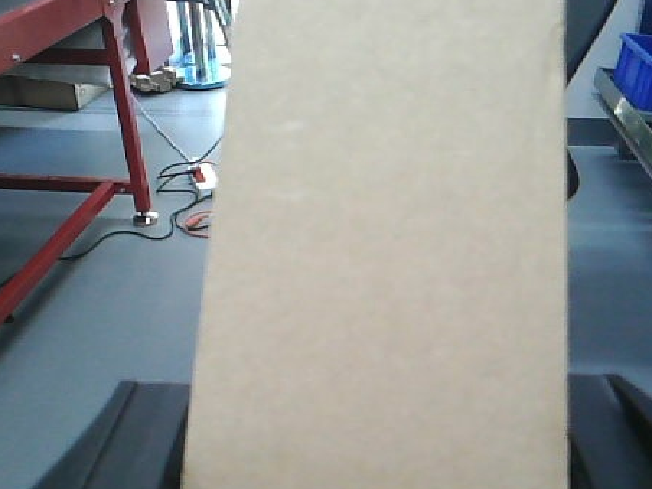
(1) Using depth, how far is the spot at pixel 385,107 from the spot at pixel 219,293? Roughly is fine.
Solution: 3 centimeters
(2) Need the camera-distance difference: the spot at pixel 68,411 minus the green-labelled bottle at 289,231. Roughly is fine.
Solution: not visible
